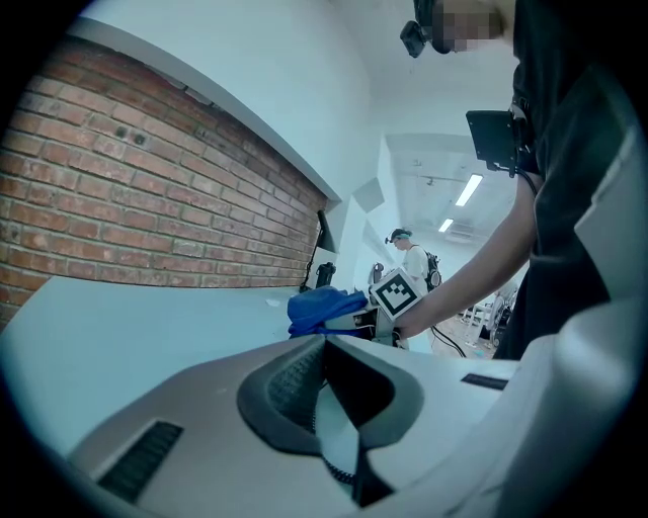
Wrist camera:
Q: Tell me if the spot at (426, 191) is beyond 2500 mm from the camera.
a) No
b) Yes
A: b)
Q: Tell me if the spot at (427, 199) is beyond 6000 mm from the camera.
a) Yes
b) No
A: b)
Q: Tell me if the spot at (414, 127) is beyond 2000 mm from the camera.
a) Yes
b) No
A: b)
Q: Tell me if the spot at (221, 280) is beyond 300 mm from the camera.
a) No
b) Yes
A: b)
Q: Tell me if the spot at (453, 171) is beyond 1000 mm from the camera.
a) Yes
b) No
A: a)
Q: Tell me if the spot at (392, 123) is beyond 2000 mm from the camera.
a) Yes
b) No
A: b)
